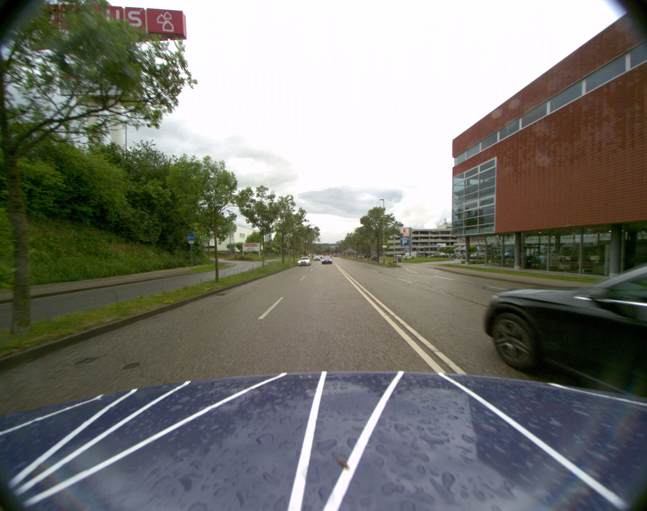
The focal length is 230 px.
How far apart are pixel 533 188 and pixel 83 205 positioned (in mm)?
35579

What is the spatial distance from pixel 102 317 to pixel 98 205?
48.6 ft

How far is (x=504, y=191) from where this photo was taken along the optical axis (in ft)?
79.1

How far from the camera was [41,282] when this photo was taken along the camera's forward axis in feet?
34.2

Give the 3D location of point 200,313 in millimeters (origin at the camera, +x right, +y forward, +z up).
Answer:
(-3940, 7202, -1748)

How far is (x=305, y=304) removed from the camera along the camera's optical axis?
789 centimetres

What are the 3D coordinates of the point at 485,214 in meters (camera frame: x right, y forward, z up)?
(20.25, 28.65, 5.50)

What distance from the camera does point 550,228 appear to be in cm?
1965

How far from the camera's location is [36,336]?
4.36 m

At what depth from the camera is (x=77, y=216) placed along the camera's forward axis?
14.6 meters

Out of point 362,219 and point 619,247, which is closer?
point 619,247

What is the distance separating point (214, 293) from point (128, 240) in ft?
44.8

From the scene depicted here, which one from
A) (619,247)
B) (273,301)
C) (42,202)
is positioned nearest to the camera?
(273,301)

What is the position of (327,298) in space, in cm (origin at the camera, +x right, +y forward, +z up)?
(11, 879, -158)

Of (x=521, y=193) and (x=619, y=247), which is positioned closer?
(x=619, y=247)

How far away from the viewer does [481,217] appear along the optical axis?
27.3 m

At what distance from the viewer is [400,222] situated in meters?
39.5

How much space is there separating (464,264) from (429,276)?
20.7 metres

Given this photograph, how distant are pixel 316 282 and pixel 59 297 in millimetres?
11023

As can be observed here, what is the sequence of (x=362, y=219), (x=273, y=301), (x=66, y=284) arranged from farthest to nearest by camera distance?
1. (x=362, y=219)
2. (x=66, y=284)
3. (x=273, y=301)

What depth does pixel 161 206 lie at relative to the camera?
71.9 ft

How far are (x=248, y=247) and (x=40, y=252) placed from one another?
29805mm

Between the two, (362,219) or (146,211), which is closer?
(146,211)
